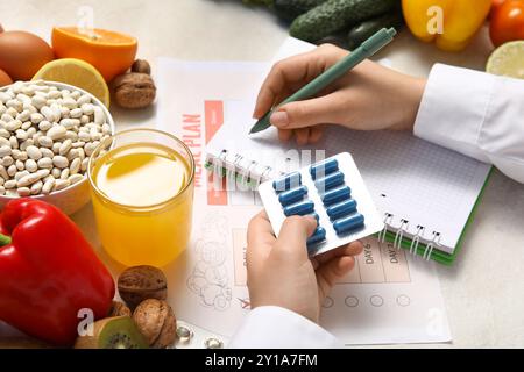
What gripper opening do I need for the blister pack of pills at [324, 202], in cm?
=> around 7.0 cm
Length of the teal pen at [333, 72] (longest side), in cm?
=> around 12.6 cm
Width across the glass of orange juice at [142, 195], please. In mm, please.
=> around 68 mm
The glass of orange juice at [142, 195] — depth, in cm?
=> around 77.0 cm
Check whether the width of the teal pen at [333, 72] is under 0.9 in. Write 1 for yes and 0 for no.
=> 1
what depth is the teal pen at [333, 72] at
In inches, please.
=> around 32.6 in
